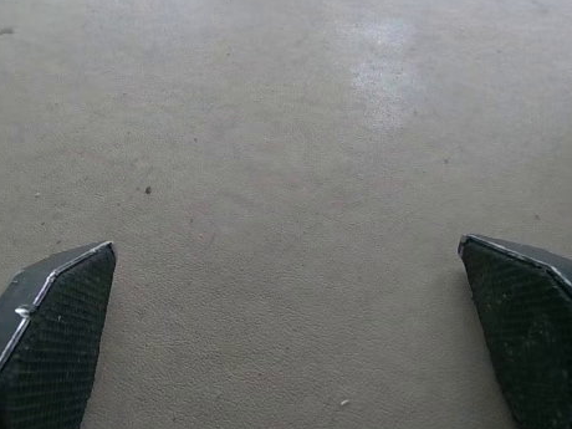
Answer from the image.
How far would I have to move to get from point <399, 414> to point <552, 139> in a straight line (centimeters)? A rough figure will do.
I'd say 10 cm.

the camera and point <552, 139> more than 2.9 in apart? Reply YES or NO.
YES

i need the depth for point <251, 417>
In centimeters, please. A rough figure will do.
It's about 9 cm away.

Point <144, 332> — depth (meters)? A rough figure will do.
Depth: 0.10 m.

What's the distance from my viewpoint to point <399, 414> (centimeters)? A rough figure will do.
That's 9 cm.

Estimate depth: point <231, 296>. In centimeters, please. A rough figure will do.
Looks like 10 cm.

